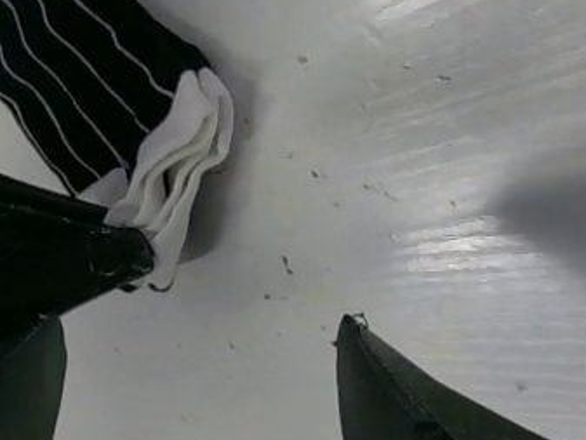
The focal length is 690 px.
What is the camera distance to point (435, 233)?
180 millimetres

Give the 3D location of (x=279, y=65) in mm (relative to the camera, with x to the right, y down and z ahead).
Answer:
(-4, -42, 191)

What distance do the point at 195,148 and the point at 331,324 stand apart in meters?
0.068

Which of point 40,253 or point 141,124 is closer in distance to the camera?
point 40,253

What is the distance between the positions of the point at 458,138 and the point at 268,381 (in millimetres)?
114

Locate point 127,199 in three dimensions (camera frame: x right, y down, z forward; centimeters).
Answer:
(-5.1, -0.6, 20.6)

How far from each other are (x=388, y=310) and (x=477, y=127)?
5.9 centimetres

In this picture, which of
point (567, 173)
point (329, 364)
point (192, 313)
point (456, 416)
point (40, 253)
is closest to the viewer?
point (456, 416)

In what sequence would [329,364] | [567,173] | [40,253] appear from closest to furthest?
[567,173] → [40,253] → [329,364]

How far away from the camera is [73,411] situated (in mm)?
340

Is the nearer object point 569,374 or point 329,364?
point 569,374

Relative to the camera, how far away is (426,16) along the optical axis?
0.533ft

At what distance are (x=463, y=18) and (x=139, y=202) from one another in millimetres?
105

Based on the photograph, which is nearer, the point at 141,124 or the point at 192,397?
the point at 141,124

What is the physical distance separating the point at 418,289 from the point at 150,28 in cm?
11.1

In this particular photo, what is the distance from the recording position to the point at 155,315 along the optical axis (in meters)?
0.266

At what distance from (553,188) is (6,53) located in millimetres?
194

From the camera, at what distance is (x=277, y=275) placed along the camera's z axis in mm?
219

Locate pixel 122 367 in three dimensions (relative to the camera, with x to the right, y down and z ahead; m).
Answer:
(-0.076, 0.066, 0.295)

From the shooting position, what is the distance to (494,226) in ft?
0.556

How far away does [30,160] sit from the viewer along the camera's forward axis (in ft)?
0.929

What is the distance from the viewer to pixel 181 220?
0.691 ft

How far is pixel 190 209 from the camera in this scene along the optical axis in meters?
0.233
